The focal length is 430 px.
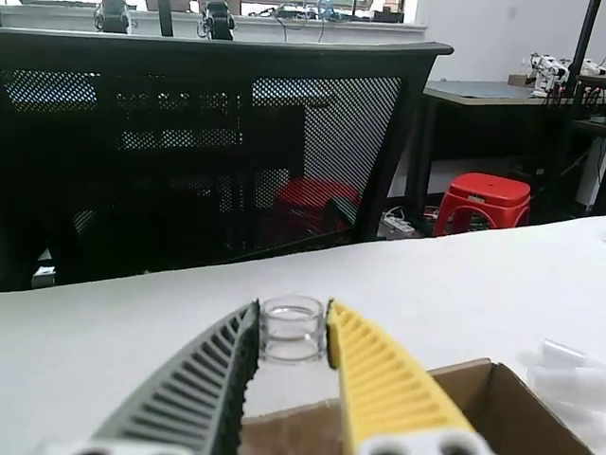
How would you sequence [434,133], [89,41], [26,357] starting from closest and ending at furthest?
[26,357] → [89,41] → [434,133]

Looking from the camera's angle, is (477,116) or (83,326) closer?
(83,326)

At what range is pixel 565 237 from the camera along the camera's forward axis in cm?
41.8

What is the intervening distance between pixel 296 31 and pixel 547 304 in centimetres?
192.1

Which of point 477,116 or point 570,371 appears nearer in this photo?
point 570,371

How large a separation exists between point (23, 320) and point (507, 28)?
2.445m

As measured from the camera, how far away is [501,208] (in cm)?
130.3

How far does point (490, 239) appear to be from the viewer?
400mm

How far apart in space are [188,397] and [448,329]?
24.1 cm

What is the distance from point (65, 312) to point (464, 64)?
2.305m

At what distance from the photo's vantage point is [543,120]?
193.8 centimetres

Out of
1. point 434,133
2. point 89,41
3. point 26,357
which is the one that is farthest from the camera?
point 434,133

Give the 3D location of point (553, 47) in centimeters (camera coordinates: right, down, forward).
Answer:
(132.6, -89.0, 219.3)

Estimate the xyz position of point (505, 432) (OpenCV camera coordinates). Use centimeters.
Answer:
(9.5, 9.3, 19.2)

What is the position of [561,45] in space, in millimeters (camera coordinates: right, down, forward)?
(1371, -901, 2193)

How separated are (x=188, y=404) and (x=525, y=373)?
24.4 cm

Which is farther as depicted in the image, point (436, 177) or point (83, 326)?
point (436, 177)

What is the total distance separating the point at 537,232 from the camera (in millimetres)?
420

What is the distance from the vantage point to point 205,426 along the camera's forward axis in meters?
0.082

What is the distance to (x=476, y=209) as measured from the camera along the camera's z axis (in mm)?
1346

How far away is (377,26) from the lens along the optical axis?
2038 millimetres

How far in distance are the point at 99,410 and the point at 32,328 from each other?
0.085 m

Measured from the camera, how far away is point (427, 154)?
184.2 cm
